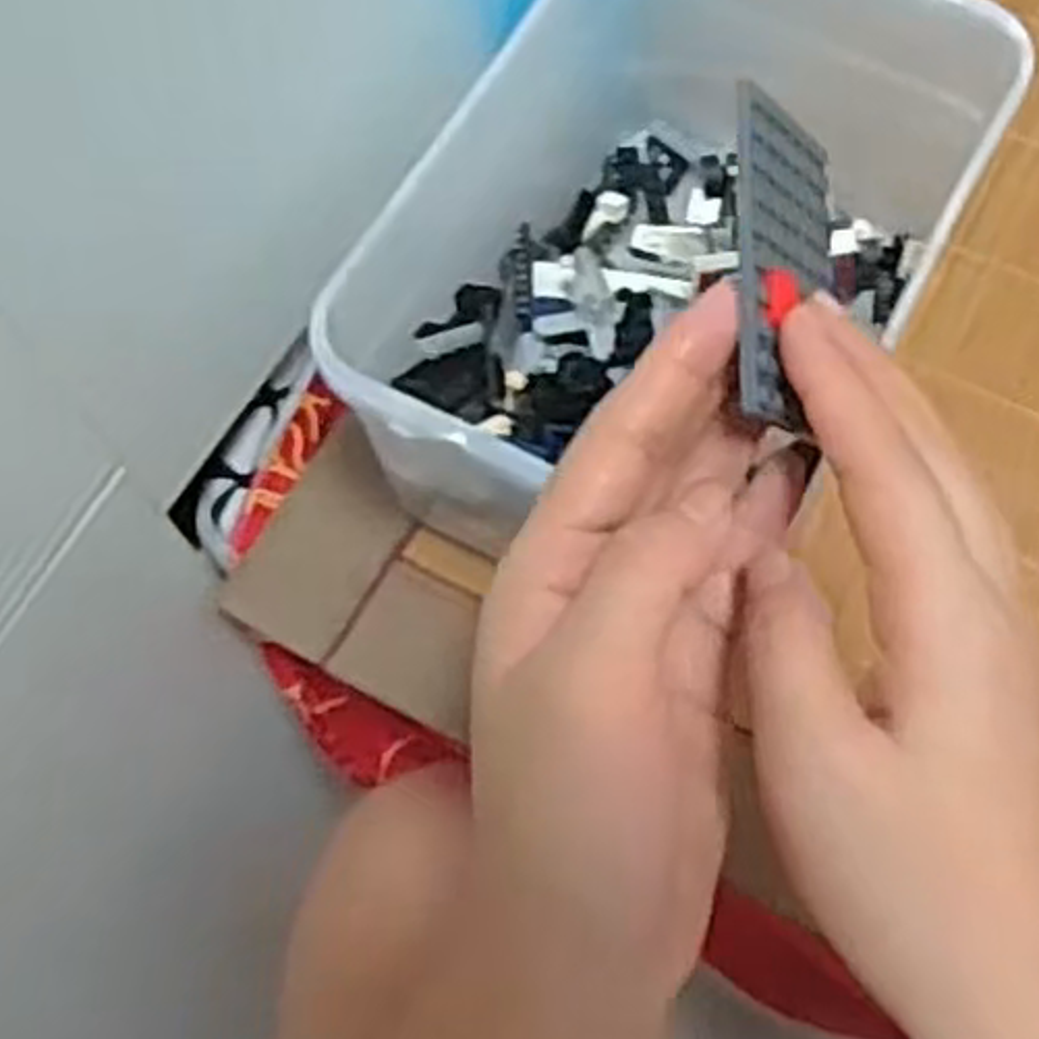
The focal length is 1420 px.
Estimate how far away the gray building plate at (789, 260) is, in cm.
33.8
